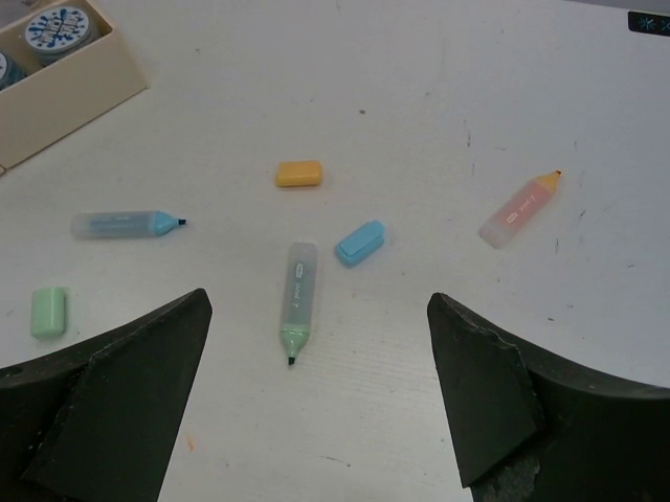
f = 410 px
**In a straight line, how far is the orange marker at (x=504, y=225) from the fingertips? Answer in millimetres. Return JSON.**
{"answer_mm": 277}

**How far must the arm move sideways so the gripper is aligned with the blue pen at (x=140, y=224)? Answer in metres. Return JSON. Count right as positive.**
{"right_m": -0.170}

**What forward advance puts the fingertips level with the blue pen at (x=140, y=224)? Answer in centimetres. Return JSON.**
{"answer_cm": 17.2}

